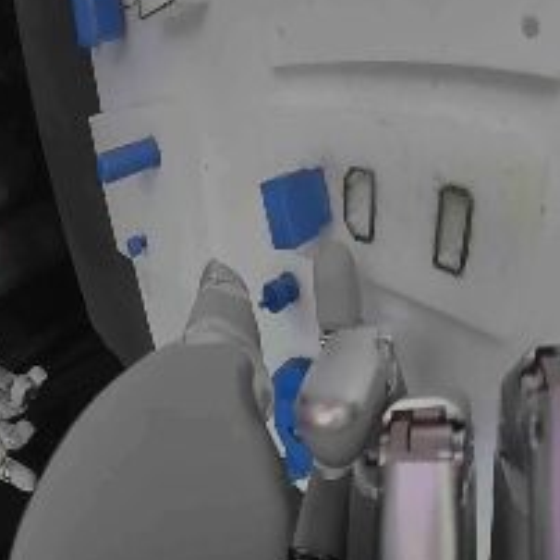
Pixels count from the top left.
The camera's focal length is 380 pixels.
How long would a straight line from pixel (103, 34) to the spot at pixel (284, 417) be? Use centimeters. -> about 22.9 centimetres
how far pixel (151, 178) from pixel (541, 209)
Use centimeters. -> about 23.3 centimetres
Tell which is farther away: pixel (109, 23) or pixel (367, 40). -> pixel (109, 23)
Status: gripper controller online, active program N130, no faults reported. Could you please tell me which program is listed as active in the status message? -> The active program is N130.
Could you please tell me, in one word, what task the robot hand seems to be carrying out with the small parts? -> Grasping
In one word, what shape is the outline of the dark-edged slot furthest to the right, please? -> Rectangle
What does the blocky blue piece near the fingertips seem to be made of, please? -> Probably plastic
